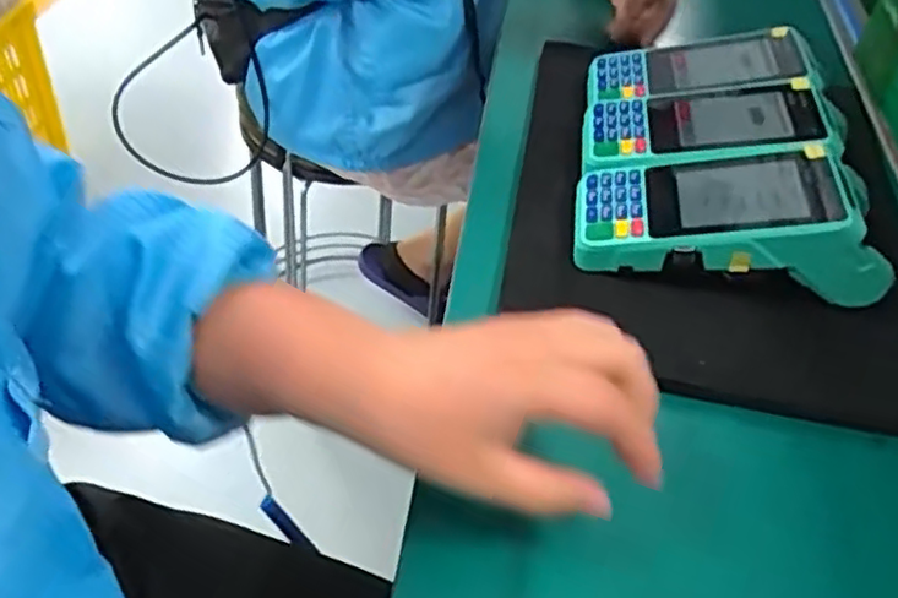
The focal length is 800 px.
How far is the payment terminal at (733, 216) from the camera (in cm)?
45.5
